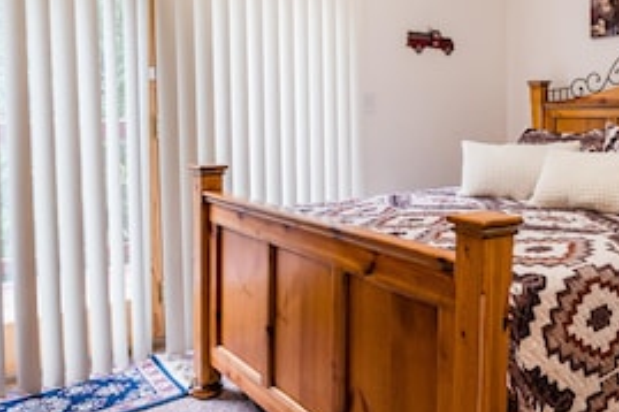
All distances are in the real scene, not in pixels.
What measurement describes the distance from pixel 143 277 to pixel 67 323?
1.10ft

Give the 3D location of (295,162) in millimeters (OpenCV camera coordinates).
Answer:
(-42, -252, 3445)

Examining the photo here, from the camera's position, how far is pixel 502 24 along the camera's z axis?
409cm

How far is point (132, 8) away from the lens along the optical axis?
9.73 ft

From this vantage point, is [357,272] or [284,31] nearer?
[357,272]

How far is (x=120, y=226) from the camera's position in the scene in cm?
305

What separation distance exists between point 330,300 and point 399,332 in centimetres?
35

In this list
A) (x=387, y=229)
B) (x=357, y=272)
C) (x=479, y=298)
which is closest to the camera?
(x=479, y=298)

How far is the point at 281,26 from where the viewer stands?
10.9 ft

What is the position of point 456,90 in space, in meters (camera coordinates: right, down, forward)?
(1.01, -0.79, 3.98)

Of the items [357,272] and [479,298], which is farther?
[357,272]

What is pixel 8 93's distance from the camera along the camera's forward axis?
9.18 ft

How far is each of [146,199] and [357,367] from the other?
165 cm

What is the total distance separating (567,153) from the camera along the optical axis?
2595 mm

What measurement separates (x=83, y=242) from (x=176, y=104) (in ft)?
2.36

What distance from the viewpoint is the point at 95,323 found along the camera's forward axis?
3036mm

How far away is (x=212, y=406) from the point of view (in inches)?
106

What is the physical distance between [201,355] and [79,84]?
127 centimetres

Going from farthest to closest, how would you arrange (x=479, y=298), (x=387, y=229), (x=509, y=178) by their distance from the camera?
(x=509, y=178)
(x=387, y=229)
(x=479, y=298)

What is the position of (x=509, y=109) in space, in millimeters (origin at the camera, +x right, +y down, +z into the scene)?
(1455, -702, 4162)

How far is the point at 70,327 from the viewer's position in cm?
299

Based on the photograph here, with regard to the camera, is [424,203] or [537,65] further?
[537,65]

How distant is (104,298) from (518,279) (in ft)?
6.83
